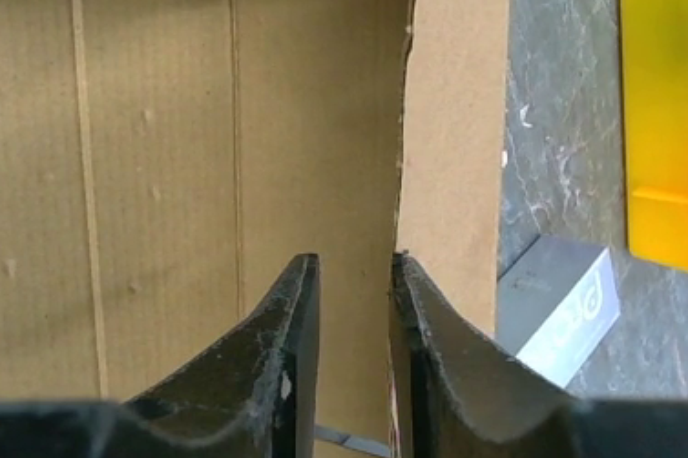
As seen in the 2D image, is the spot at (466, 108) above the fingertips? yes
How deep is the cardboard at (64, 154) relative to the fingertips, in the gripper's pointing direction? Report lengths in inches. 1.9 inches
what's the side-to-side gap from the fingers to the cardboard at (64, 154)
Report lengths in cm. left by 7.7 centimeters
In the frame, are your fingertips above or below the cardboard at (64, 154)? below
